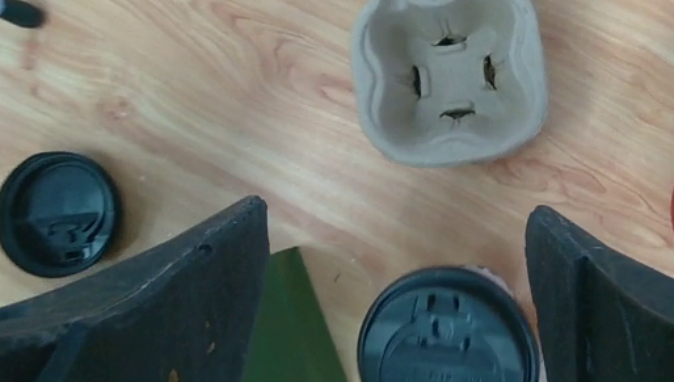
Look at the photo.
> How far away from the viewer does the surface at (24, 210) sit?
Its depth is about 460 millimetres.
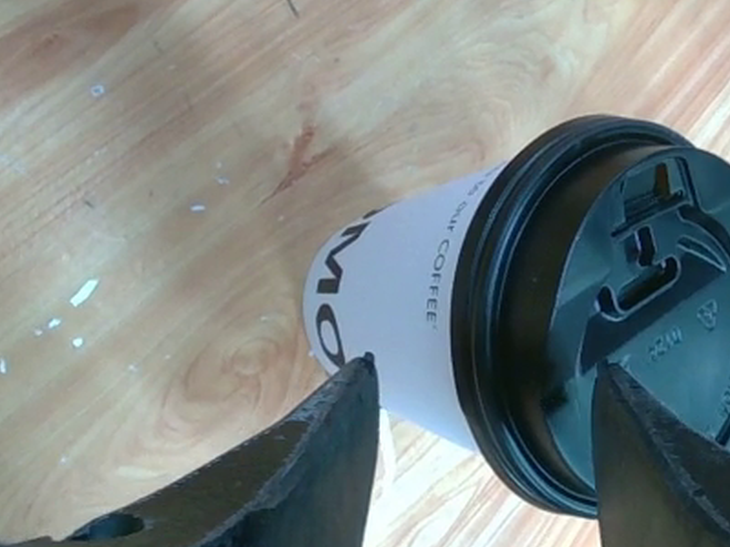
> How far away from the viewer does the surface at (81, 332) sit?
Its depth is about 223 millimetres.
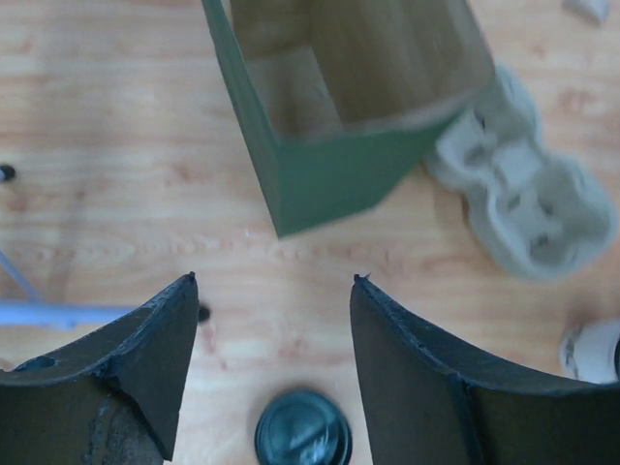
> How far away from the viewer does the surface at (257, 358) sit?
Its depth is about 423 millimetres.
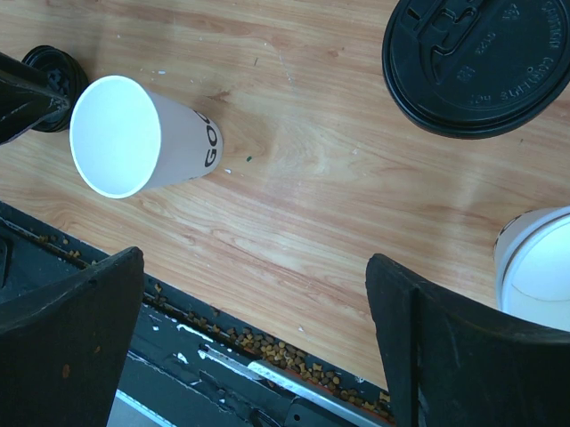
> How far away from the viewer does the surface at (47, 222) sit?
Its depth is about 462 millimetres.
